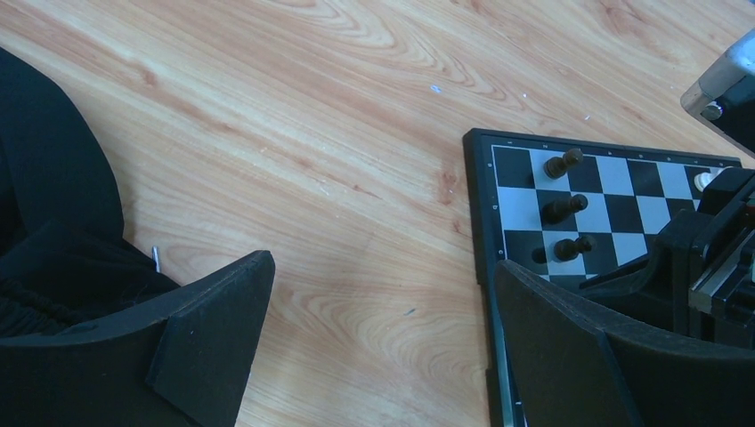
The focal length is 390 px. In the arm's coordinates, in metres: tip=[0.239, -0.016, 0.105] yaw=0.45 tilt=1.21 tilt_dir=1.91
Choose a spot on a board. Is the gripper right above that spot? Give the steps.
Board: pixel (633, 180)
Spot straight below the gripper: (340, 294)
Offset right in the image ≈ 0.233 m
Offset up in the image ≈ 0.102 m
Image right, in the arm's axes = (cos(yaw), sin(yaw)) = (cos(0.45), sin(0.45)) = (0.900, 0.435)
Image up, in the arm's axes = (-sin(yaw), cos(yaw)) = (-0.435, 0.900)
Move = offset right × image right + offset up × image up = 0.233 × (0.900, 0.435) + 0.102 × (-0.435, 0.900) = (0.165, 0.193) m
Goal = tip + move = (0.239, -0.016) + (0.165, 0.193) = (0.404, 0.177) m
Length of the move = √(0.165² + 0.193²) = 0.254 m
Lined up (within 0.02 m)? 0.254 ≥ 0.02, so no
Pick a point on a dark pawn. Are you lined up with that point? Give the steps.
Dark pawn: pixel (556, 166)
Spot straight below the gripper: (340, 294)
Offset right in the image ≈ 0.149 m
Offset up in the image ≈ 0.097 m
Image right, in the arm's axes = (cos(yaw), sin(yaw)) = (cos(0.45), sin(0.45)) = (0.900, 0.435)
Image up, in the arm's axes = (-sin(yaw), cos(yaw)) = (-0.435, 0.900)
Move = offset right × image right + offset up × image up = 0.149 × (0.900, 0.435) + 0.097 × (-0.435, 0.900) = (0.092, 0.152) m
Goal = tip + move = (0.239, -0.016) + (0.092, 0.152) = (0.331, 0.136) m
Length of the move = √(0.092² + 0.152²) = 0.178 m
Lined up (within 0.02 m)? 0.178 ≥ 0.02, so no
